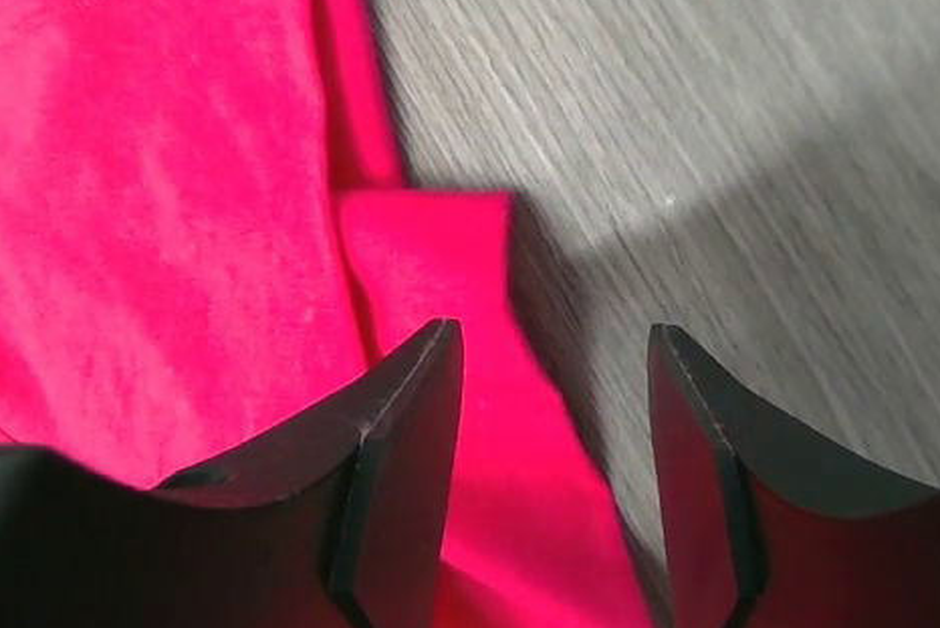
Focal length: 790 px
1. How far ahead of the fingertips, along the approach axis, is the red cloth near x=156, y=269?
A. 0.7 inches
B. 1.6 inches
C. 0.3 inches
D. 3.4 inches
B.
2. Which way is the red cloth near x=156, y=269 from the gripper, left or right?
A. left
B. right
A.
